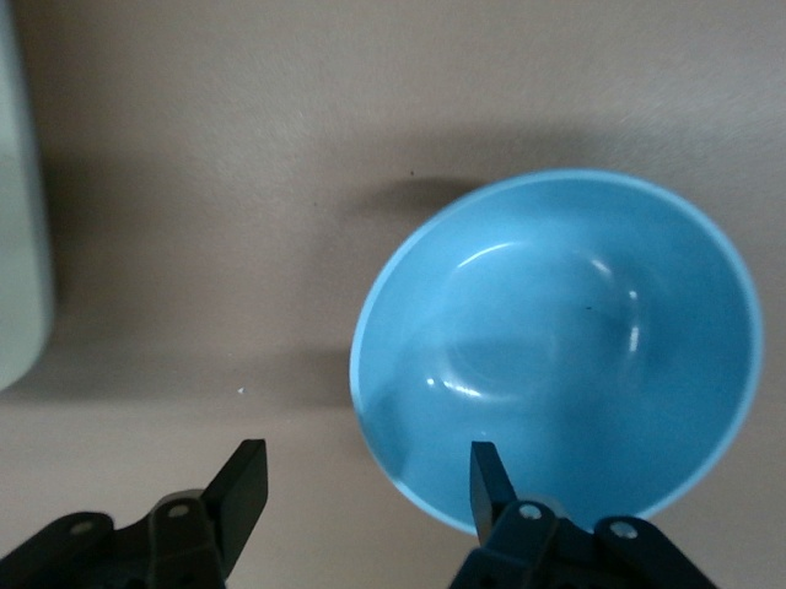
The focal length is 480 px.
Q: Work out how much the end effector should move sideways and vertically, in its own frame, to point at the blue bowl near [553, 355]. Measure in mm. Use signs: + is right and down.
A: [77, -35]
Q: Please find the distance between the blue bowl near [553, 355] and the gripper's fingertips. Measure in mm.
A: 94
